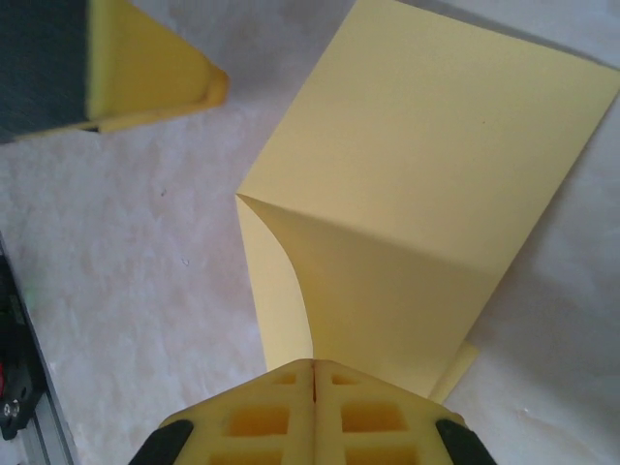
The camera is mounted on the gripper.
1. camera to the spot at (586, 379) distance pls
Around 0.116 metres.
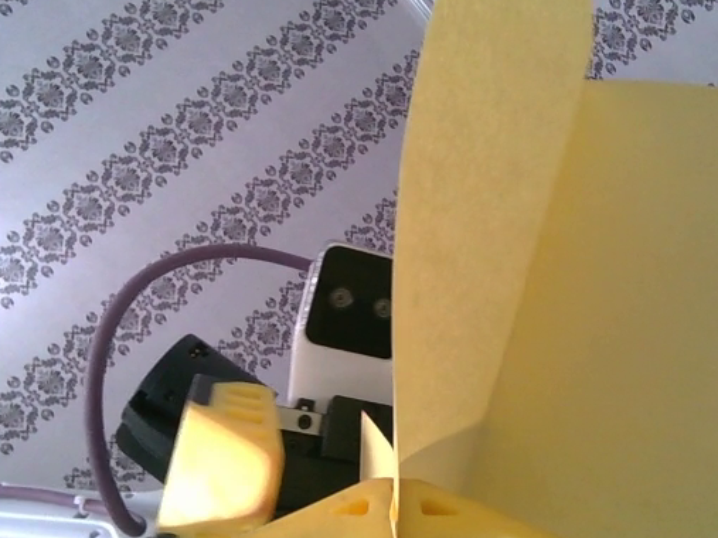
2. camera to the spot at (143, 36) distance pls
Around 0.767 metres.
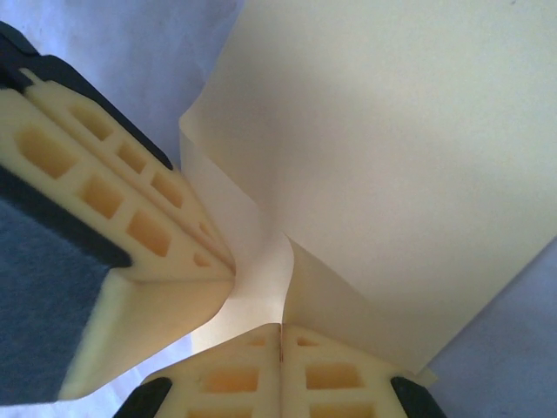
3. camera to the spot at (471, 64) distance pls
Around 0.072 metres.
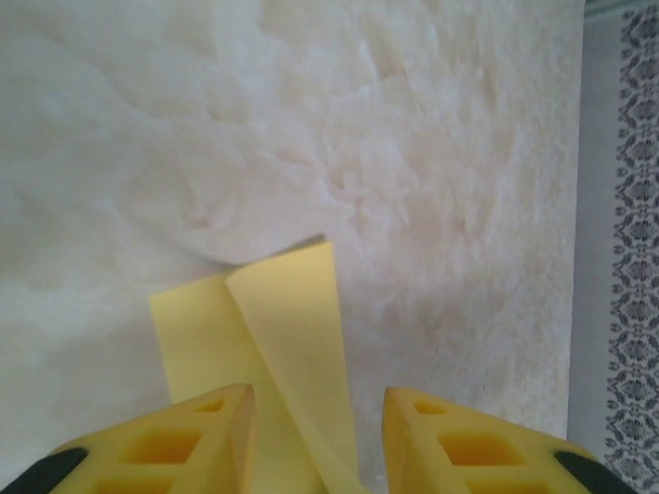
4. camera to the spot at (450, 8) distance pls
Around 0.318 metres.
